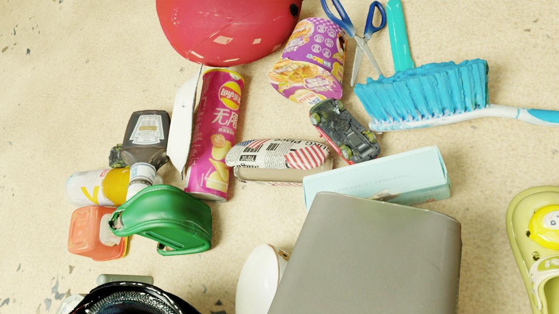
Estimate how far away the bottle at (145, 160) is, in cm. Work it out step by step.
Edges: (136, 111), (132, 197)
True span across the line of sight ≈ 14.5 cm
Span in pixels = √((136 − 132)² + (197 − 111)²) = 86 px
Focal length ≈ 400 px
Depth = focal length × true span ÷ span in pixels = 400 × 14.5 ÷ 86 = 67.4 cm
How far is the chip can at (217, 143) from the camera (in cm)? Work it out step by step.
Edges: (223, 68), (204, 200)
True span across the line of sight ≈ 21.7 cm
Span in pixels = √((223 − 204)² + (200 − 68)²) = 133 px
Depth = focal length × true span ÷ span in pixels = 400 × 21.7 ÷ 133 = 65.3 cm
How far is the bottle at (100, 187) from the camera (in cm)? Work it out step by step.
Edges: (64, 188), (128, 183)
True span across the line of sight ≈ 11.5 cm
Span in pixels = √((128 − 64)² + (188 − 183)²) = 64 px
Depth = focal length × true span ÷ span in pixels = 400 × 11.5 ÷ 64 = 71.9 cm
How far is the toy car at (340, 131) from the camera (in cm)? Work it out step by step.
Edges: (316, 103), (372, 159)
True span across the line of sight ≈ 11.2 cm
Span in pixels = √((372 − 316)² + (159 − 103)²) = 79 px
Depth = focal length × true span ÷ span in pixels = 400 × 11.2 ÷ 79 = 56.7 cm
